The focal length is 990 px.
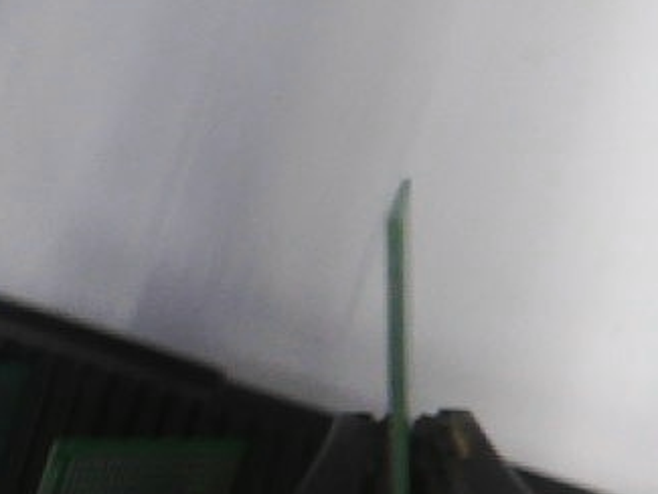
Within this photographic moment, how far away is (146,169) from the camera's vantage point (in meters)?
0.365

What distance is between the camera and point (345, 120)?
13.89 inches

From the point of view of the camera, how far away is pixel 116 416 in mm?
315

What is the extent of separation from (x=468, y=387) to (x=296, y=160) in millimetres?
100

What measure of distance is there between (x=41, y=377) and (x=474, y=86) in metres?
0.173

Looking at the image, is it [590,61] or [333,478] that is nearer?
[333,478]

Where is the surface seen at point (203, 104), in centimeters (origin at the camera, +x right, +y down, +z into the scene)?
(-4.5, -5.2, 36.5)

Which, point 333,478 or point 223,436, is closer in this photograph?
point 333,478

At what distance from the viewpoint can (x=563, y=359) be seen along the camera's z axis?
0.323 m

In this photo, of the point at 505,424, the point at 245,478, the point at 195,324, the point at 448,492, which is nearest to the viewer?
the point at 448,492

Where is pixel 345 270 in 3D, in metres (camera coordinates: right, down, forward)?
(0.006, 0.008, 0.344)

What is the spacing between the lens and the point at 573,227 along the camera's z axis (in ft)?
1.080

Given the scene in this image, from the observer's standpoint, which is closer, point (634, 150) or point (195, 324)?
point (634, 150)

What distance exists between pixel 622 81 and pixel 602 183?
0.036m

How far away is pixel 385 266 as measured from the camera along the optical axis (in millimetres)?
341

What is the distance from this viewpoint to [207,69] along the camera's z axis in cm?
36.7

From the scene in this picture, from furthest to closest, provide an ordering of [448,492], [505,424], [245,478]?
[505,424], [245,478], [448,492]

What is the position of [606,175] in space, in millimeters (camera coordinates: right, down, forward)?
(94, -24, 330)

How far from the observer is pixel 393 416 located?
127 millimetres

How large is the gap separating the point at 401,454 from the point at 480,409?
21.6 centimetres

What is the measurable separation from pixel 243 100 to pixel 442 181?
0.258ft

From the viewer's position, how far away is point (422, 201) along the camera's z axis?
34.2 cm
